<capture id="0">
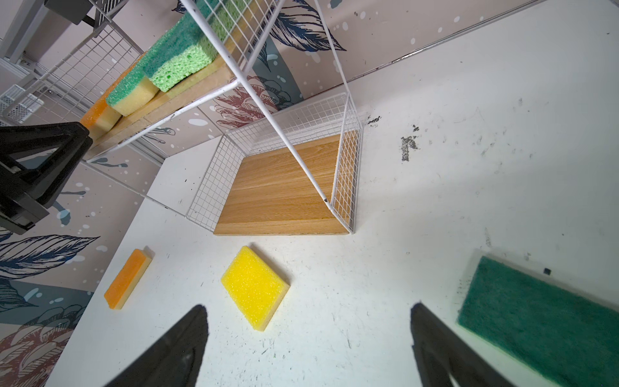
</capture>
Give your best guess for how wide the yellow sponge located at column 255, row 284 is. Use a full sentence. Edge to edge, the yellow sponge located at column 255, row 284 spans 74 millimetres.
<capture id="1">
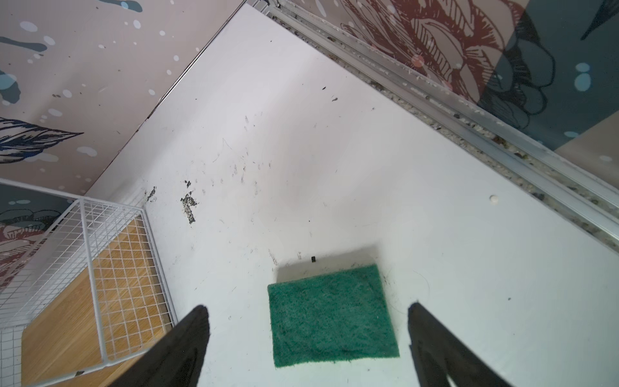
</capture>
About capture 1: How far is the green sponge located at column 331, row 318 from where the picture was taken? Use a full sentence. The green sponge located at column 331, row 318 has a depth from the camera of 198 millimetres.
